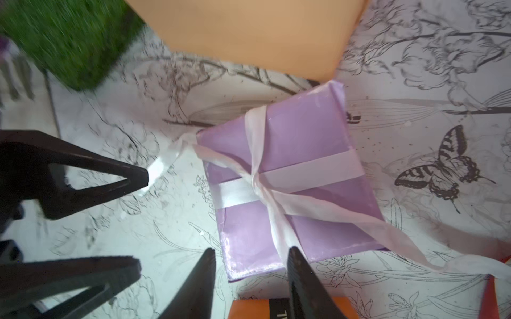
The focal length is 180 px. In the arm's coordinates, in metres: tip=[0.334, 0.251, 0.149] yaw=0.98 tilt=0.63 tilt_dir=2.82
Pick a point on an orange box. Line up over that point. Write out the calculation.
Orange box: at (290, 37)
Where the gripper would land: (265, 230)
Offset right in the picture ≈ 0.024 m
Offset up in the picture ≈ 0.169 m
Picture right, in the arm's axes = (cos(yaw), sin(yaw)) = (cos(0.98), sin(0.98)) = (0.557, 0.830)
Picture up, in the arm's axes = (-sin(yaw), cos(yaw)) = (-0.830, 0.557)
Move = offset right * picture right + offset up * picture up = 0.024 * (0.557, 0.830) + 0.169 * (-0.830, 0.557) = (-0.127, 0.114) m
Goal = tip + move = (0.334, 0.251) + (-0.127, 0.114) = (0.207, 0.365) m
Distance to move = sqrt((-0.127)^2 + 0.114^2) = 0.171 m
Lined up already (within 0.02 m)? 0.171 >= 0.02, so no
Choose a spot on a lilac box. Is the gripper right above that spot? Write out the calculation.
Lilac box: at (307, 134)
Where the gripper would land: (265, 230)
Offset right in the picture ≈ 0.038 m
Offset up in the picture ≈ 0.077 m
Picture right, in the arm's axes = (cos(yaw), sin(yaw)) = (cos(0.98), sin(0.98)) = (0.557, 0.830)
Picture up, in the arm's axes = (-sin(yaw), cos(yaw)) = (-0.830, 0.557)
Move = offset right * picture right + offset up * picture up = 0.038 * (0.557, 0.830) + 0.077 * (-0.830, 0.557) = (-0.043, 0.074) m
Goal = tip + move = (0.334, 0.251) + (-0.043, 0.074) = (0.291, 0.325) m
Distance to move = sqrt((-0.043)^2 + 0.074^2) = 0.086 m
Lined up (within 0.02 m)? 0.086 >= 0.02, so no
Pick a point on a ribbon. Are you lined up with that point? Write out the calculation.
Ribbon: at (299, 205)
Where the gripper would land: (265, 230)
Offset right in the picture ≈ 0.029 m
Offset up in the picture ≈ 0.020 m
Picture right, in the arm's axes = (cos(yaw), sin(yaw)) = (cos(0.98), sin(0.98)) = (0.557, 0.830)
Picture up, in the arm's axes = (-sin(yaw), cos(yaw)) = (-0.830, 0.557)
Move = offset right * picture right + offset up * picture up = 0.029 * (0.557, 0.830) + 0.020 * (-0.830, 0.557) = (0.000, 0.035) m
Goal = tip + move = (0.334, 0.251) + (0.000, 0.035) = (0.334, 0.286) m
Distance to move = sqrt(0.000^2 + 0.035^2) = 0.035 m
Lined up (within 0.02 m)? 0.035 >= 0.02, so no
